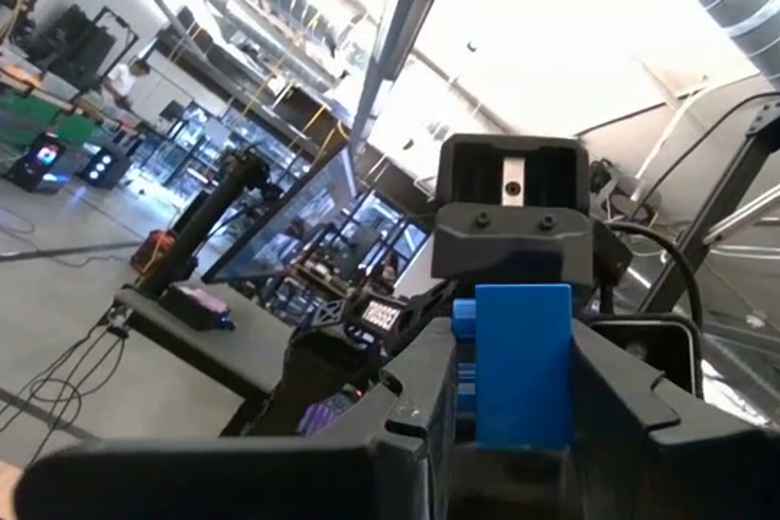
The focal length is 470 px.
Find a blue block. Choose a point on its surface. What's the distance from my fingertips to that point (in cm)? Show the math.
Where the fingertips would meet: pixel (499, 346), depth ≈ 11.0 cm
Blue block: pixel (525, 337), depth ≈ 9.5 cm
Forward = object depth − fingertip depth = 9.5 − 11.0 = -1.5 cm
Right of the fingertips ≈ 0.4 cm
Down from the fingertips ≈ -0.4 cm
Distance = √(forward² + right² + down²) = √((-1.5)² + 0.4² + (-0.4)²) = 1.6 cm
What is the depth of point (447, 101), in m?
4.376
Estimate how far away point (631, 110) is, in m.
3.062
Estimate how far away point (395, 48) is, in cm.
269.4
